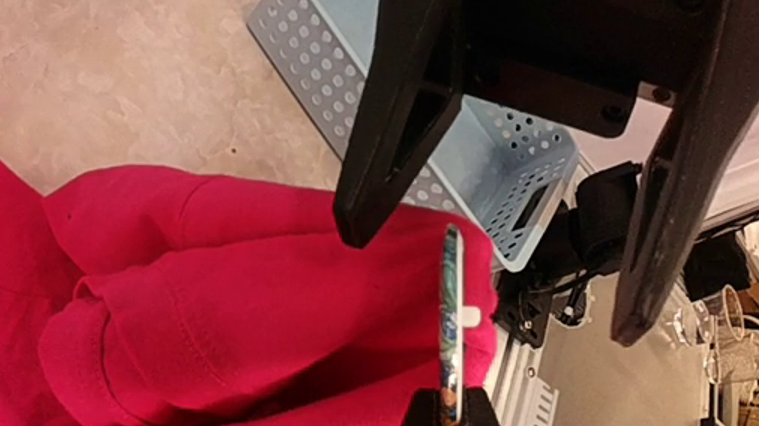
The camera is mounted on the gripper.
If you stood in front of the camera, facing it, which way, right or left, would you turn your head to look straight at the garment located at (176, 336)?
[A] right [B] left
[A] right
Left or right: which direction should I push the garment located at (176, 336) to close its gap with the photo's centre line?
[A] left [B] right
[B] right
